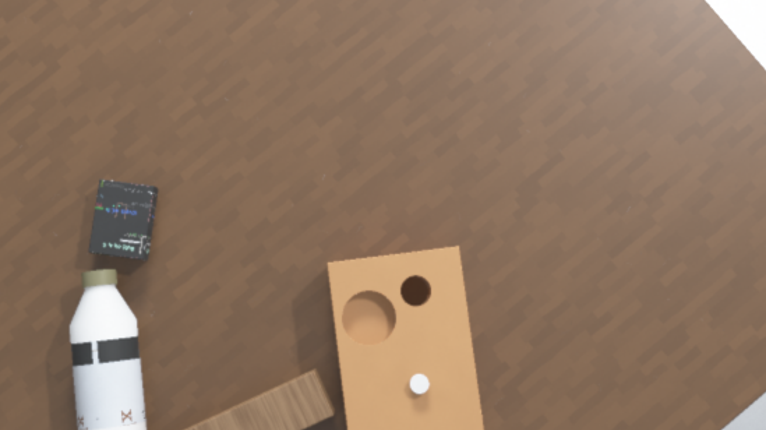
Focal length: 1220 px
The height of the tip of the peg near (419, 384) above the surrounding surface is 0.8cm.
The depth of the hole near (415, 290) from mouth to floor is 4.7cm.
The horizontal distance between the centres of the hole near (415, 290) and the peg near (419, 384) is 7.7cm.
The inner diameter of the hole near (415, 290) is 2.6cm.
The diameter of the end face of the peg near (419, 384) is 1.5cm.
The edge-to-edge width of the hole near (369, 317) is 4.6cm.
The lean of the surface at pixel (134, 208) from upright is 90°.
